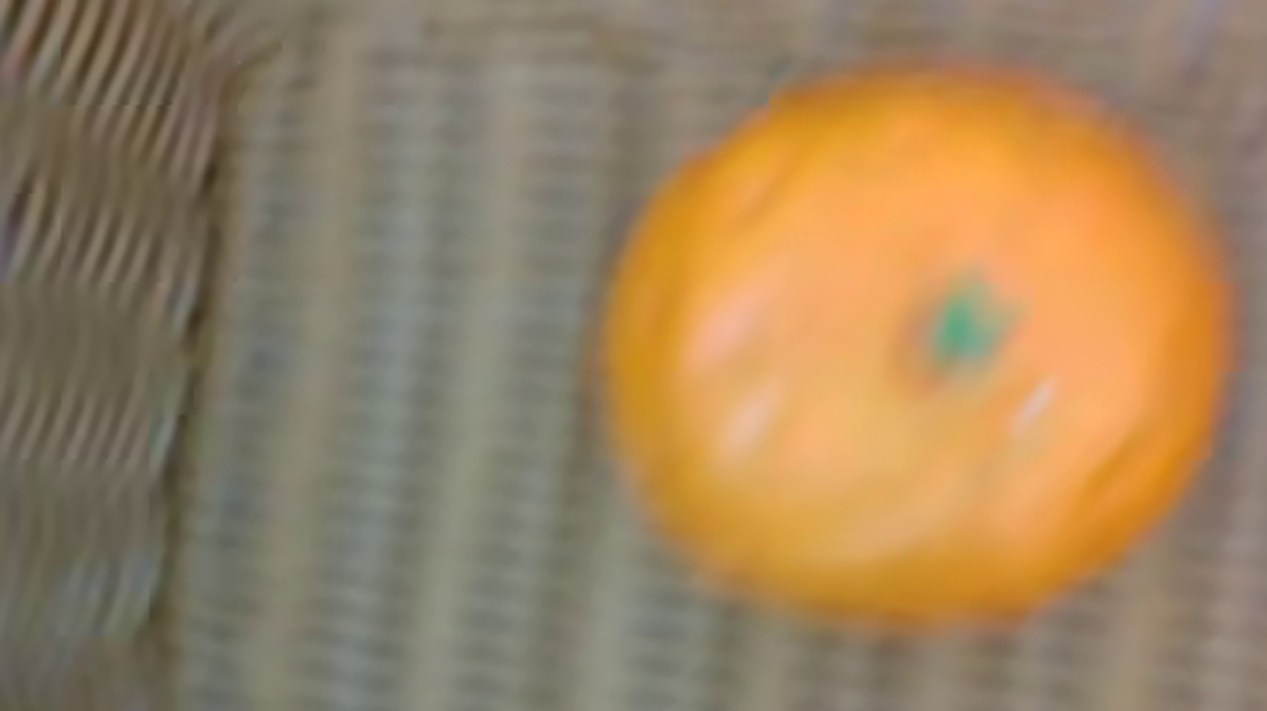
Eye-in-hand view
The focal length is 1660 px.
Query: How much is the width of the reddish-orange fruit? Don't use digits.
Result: seven centimetres
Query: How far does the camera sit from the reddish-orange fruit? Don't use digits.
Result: nineteen centimetres
